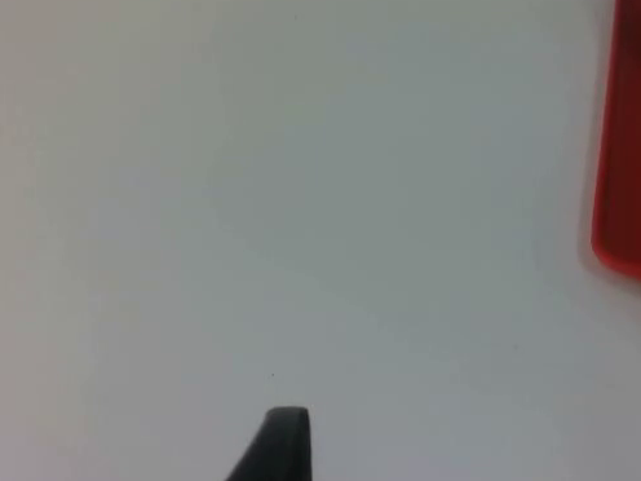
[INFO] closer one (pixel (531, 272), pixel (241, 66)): pixel (531, 272)
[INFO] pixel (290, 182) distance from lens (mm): 547
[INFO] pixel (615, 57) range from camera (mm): 587
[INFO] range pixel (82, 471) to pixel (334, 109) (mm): 310
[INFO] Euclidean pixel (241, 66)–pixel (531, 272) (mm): 290
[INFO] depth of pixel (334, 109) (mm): 594
